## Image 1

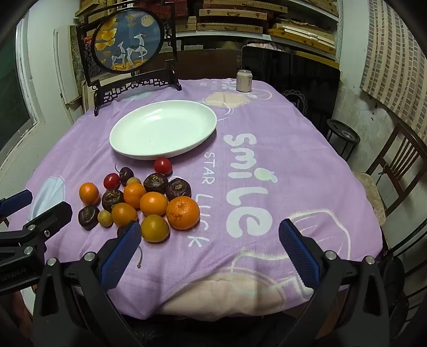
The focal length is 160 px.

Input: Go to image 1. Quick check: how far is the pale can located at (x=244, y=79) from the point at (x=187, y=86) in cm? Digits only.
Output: 25.1
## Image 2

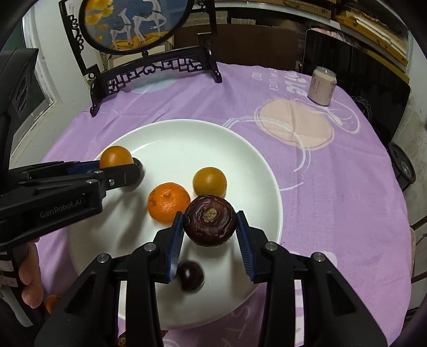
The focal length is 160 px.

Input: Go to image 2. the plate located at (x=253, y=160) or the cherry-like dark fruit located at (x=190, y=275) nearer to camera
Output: cherry-like dark fruit
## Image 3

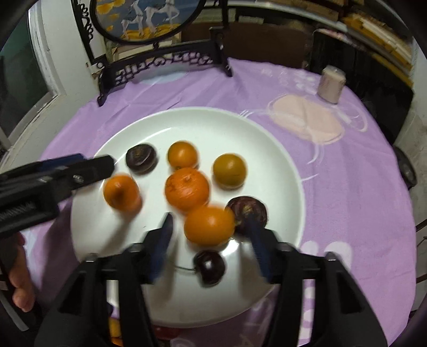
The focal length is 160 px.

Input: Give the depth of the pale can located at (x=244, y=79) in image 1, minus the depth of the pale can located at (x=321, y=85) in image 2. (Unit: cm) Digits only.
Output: 29.2
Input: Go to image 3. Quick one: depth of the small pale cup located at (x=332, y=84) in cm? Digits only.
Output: 26.4
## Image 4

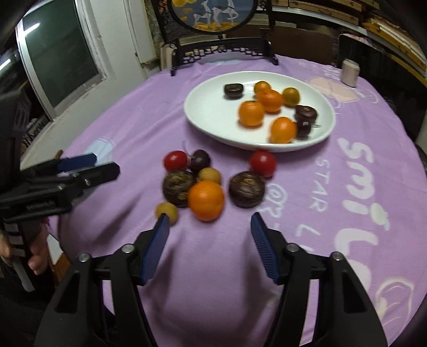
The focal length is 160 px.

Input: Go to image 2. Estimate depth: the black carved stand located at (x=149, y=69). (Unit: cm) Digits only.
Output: 37.9
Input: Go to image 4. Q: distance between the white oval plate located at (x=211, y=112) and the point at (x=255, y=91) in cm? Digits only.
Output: 9.2
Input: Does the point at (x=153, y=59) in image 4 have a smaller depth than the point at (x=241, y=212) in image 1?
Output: no
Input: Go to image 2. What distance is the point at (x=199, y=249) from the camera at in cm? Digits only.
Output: 15.4
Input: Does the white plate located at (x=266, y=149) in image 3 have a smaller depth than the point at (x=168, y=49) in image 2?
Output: yes
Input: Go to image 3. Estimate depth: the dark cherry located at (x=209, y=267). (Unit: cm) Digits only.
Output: 11.2
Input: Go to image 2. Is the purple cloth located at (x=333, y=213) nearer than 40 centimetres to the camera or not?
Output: yes
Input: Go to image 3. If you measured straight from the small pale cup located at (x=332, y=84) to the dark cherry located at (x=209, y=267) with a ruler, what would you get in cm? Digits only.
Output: 43.1
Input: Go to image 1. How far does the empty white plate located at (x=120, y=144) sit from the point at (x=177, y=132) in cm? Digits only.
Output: 13.9
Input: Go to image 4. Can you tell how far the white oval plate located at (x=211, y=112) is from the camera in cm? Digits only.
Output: 27.4
